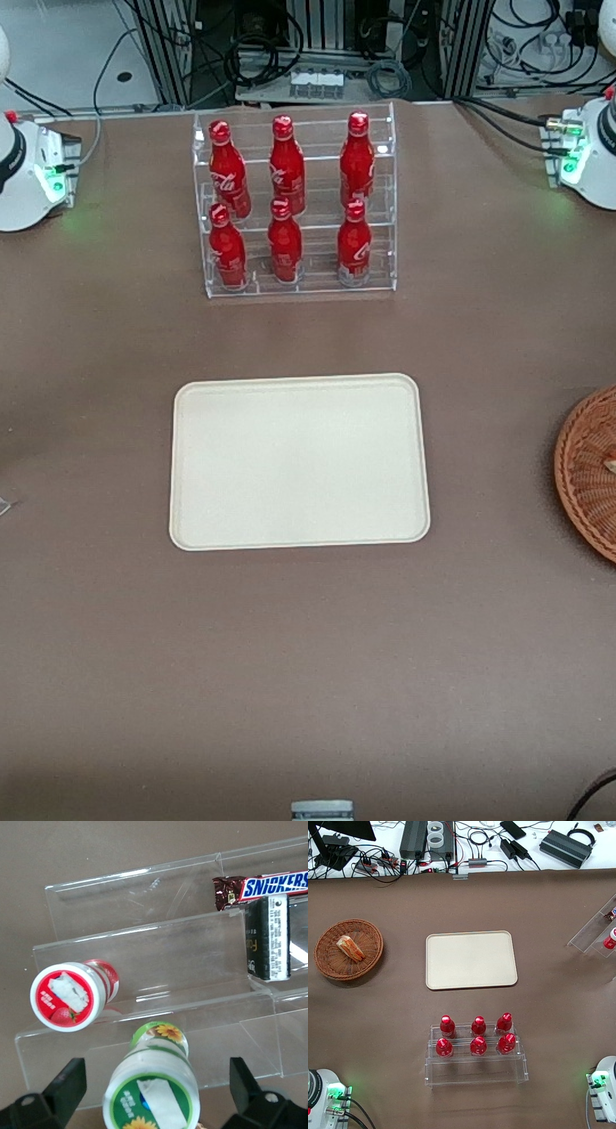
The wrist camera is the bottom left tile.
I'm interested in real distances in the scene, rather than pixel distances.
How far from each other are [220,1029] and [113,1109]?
0.114 meters

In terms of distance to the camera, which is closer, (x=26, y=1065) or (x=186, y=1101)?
(x=186, y=1101)

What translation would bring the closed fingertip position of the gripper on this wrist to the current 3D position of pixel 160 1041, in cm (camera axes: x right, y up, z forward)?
(0.1, 0.8, 1.4)

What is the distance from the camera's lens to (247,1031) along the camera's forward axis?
0.211 metres

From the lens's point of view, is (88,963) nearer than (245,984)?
Yes

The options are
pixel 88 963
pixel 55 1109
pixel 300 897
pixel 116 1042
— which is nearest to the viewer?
pixel 55 1109

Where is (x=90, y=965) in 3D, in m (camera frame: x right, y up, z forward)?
(-0.056, 0.008, 0.225)

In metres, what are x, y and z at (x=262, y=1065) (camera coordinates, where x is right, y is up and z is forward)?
(0.097, -0.081, 0.214)

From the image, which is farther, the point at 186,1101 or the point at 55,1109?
the point at 186,1101

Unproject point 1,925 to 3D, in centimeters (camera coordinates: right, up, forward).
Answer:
(-21.8, 7.2, 37.2)

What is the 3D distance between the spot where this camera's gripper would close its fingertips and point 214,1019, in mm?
77

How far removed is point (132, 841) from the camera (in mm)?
343

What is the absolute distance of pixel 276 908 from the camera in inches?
7.93

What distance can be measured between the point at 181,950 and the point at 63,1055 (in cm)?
20.3

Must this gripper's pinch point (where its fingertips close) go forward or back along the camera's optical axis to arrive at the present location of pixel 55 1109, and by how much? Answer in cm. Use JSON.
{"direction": "back", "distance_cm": 4.7}

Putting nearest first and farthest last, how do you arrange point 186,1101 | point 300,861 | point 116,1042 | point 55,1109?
point 55,1109, point 186,1101, point 116,1042, point 300,861

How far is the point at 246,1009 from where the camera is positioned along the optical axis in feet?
0.687

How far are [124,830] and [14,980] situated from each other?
0.267 meters

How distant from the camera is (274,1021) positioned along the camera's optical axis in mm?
209

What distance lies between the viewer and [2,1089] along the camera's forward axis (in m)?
0.403

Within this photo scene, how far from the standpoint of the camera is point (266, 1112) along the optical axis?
0.276 ft

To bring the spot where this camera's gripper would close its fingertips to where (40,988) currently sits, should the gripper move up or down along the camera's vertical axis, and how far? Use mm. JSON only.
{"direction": "up", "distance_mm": 43}

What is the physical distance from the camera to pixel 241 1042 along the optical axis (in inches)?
8.38

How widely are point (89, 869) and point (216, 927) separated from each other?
196mm

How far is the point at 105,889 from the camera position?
1.161 feet

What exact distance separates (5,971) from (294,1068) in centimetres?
39.4

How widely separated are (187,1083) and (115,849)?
324 mm
